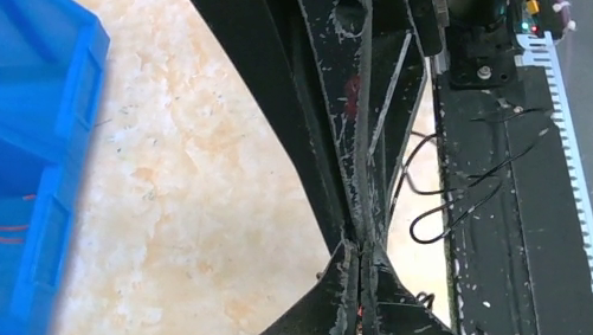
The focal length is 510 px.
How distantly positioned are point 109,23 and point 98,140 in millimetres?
154

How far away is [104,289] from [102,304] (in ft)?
0.04

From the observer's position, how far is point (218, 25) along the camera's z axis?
0.443 ft

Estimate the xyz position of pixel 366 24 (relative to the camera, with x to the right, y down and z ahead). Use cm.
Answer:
(1.8, -3.5, 12.7)

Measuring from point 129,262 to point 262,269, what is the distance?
115 mm

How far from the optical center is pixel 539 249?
417mm

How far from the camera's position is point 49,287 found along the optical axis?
0.42 metres

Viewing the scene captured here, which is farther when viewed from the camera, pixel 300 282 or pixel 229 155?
pixel 229 155

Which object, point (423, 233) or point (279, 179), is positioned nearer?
point (423, 233)

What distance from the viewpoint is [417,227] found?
1.465ft

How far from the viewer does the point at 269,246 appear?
0.45m

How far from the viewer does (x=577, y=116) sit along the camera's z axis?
1.568 feet

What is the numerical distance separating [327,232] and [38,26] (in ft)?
1.55

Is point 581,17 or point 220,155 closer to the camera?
point 220,155

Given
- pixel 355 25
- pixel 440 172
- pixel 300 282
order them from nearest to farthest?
pixel 355 25 → pixel 300 282 → pixel 440 172

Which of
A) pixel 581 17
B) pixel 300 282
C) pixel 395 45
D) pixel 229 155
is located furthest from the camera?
pixel 581 17

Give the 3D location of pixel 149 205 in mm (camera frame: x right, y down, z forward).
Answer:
(-132, 35, 484)

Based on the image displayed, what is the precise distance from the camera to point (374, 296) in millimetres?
99

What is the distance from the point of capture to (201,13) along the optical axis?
134 millimetres

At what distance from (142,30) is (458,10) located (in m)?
0.34

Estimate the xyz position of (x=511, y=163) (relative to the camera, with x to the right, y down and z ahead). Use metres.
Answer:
(0.202, -0.003, 0.460)

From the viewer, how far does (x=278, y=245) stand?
0.45 metres

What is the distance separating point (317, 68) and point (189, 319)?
13.54 inches
